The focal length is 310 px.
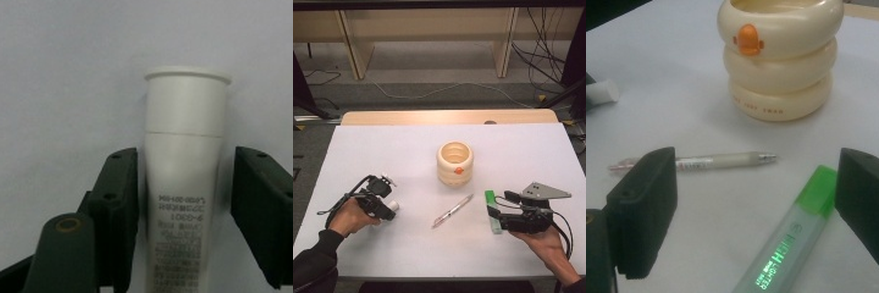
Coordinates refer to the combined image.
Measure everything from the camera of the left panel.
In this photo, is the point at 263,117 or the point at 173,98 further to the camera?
the point at 263,117

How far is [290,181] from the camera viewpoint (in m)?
0.072

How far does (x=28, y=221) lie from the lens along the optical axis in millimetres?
109

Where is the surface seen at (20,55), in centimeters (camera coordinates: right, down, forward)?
(-4.3, -3.2, 10.9)

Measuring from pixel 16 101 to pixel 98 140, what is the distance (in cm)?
3.1

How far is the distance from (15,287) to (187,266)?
0.046 meters

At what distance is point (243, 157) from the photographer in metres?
0.085

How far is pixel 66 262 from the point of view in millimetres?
55

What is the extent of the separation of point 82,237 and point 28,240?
2.26 inches

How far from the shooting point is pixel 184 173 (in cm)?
8.6

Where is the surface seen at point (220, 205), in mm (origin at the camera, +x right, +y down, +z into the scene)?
(26, 21, 107)

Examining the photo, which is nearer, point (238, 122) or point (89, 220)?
point (89, 220)

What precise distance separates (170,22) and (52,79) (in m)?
0.045

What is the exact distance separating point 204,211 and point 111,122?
0.146 feet

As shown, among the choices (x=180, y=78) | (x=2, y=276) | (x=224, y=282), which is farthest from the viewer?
(x=224, y=282)

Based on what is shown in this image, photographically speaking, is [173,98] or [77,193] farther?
[77,193]

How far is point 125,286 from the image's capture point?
0.070 m

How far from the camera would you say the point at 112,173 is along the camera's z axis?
7.9 centimetres

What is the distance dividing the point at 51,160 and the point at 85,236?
53 mm

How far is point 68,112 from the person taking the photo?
109 mm

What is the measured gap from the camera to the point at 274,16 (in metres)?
0.107

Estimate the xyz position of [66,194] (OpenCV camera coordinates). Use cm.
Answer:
(-2.7, 1.7, 10.8)

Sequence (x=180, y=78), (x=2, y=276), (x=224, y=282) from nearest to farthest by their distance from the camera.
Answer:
(x=2, y=276) → (x=180, y=78) → (x=224, y=282)
